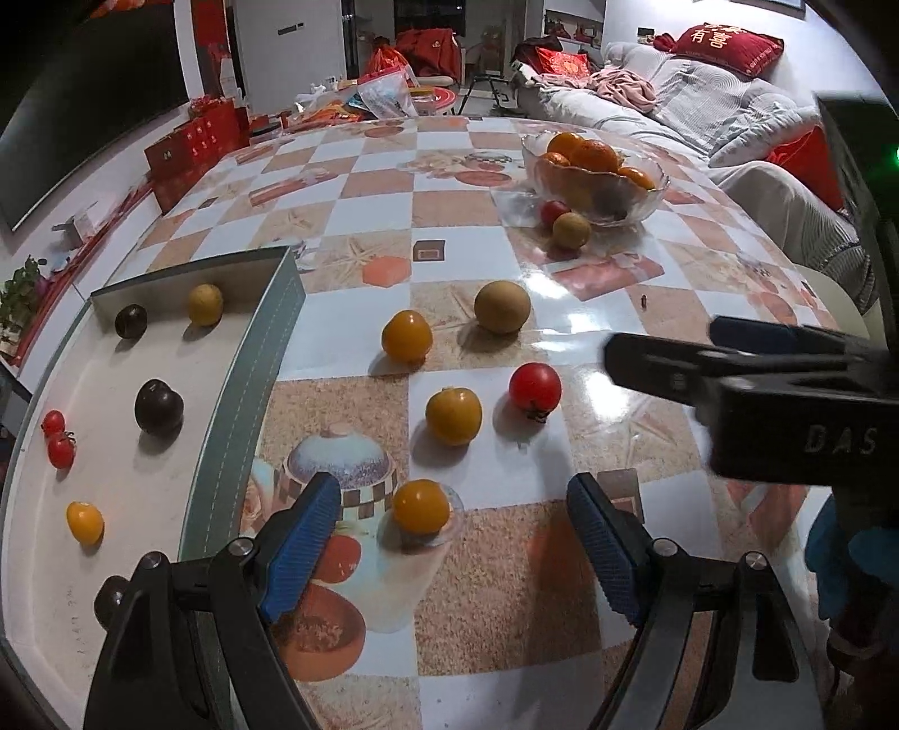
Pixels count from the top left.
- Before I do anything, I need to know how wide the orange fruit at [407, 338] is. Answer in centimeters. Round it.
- Approximately 2 cm.
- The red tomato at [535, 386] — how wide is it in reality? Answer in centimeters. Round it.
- 2 cm wide.
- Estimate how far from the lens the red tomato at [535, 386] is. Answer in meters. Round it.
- 0.13 m.
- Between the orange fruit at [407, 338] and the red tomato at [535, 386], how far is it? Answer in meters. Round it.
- It comes to 0.06 m.
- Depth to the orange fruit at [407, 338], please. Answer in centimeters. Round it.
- It's 15 cm away.
